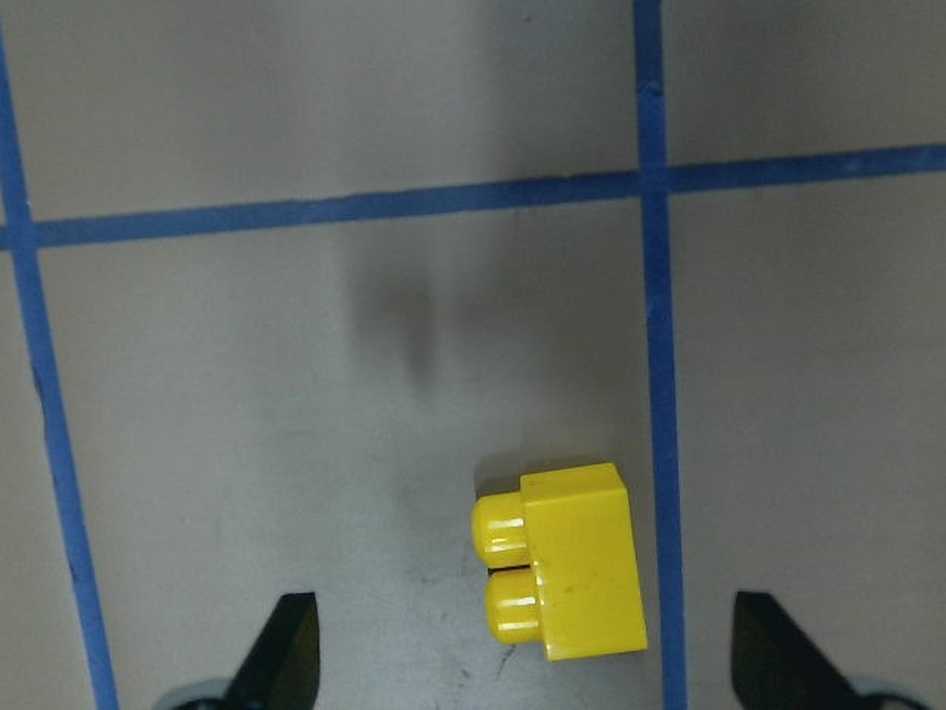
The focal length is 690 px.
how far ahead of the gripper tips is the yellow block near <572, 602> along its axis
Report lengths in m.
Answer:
around 0.082 m
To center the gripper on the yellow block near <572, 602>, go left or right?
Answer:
right
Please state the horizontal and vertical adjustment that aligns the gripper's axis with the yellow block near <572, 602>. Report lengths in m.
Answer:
right 0.021 m, then down 0.040 m
